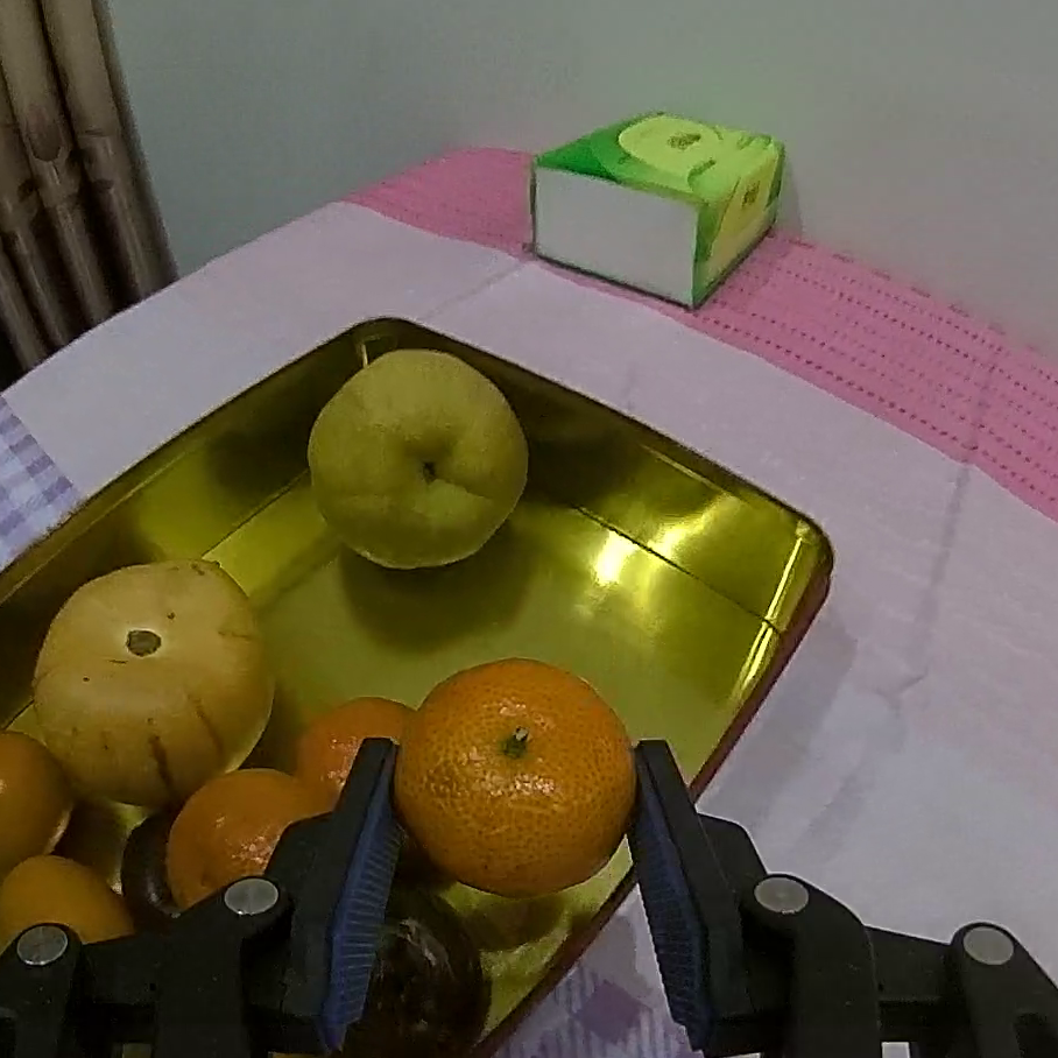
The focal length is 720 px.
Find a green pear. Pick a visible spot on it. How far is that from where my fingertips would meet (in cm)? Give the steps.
Where the fingertips would meet: at (517, 774), depth ≈ 12.9 cm
Green pear: at (415, 451), depth ≈ 19.1 cm
Ahead = object depth - fingertip depth = 19.1 - 12.9 = 6.2 cm
Right of the fingertips ≈ -2.7 cm
Down from the fingertips ≈ -7.0 cm
Straight-line distance = sqrt(ahead^2 + right^2 + down^2) = sqrt(6.2^2 + (-2.7)^2 + (-7.0)^2) = 9.7 cm
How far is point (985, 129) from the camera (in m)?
0.258
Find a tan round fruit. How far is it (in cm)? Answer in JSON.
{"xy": [150, 688], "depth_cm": 14.7}
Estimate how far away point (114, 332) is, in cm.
33.2
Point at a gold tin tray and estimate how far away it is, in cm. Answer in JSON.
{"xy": [648, 571], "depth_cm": 22.4}
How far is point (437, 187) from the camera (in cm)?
42.9
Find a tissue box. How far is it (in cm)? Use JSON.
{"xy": [655, 203], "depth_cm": 29.5}
